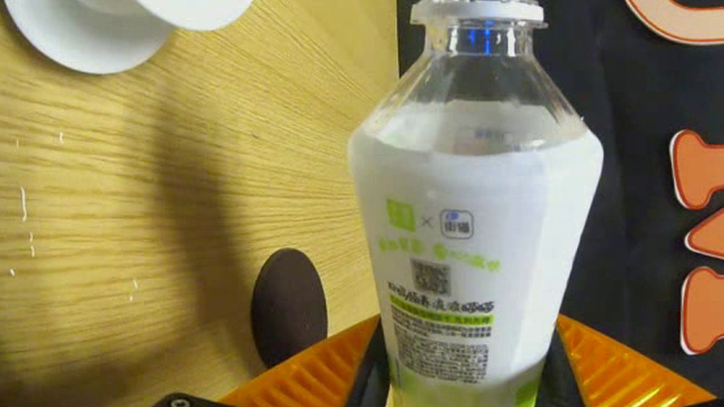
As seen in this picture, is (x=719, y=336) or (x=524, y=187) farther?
(x=719, y=336)

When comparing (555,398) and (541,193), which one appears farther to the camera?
(555,398)

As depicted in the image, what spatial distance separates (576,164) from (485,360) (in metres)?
0.063

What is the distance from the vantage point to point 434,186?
0.077m

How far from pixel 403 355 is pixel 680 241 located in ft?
1.647

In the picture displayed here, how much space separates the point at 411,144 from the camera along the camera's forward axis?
80mm

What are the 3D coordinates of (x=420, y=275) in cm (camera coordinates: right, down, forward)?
(1.2, 1.8, 9.1)

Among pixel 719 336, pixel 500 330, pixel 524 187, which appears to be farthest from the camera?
pixel 719 336

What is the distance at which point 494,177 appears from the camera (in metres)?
0.074

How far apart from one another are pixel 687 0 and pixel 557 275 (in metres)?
0.636

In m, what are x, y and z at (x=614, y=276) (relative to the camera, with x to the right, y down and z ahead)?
(0.314, 0.121, 0.466)

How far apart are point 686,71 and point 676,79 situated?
2.4 centimetres

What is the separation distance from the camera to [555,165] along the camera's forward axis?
0.073m

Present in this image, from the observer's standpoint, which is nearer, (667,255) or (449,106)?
(449,106)

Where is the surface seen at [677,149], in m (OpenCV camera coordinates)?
(0.404, -0.065, 0.429)

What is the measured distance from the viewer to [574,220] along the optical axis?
8.2cm

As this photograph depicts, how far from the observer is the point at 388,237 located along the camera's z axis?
0.092m

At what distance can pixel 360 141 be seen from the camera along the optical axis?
88 mm

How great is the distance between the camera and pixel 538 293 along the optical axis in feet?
0.297

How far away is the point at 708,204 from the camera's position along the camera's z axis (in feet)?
1.352

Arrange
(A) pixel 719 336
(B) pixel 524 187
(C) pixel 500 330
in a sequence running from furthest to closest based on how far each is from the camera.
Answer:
(A) pixel 719 336
(C) pixel 500 330
(B) pixel 524 187

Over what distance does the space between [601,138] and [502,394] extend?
47.3 cm

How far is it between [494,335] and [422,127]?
0.195 ft
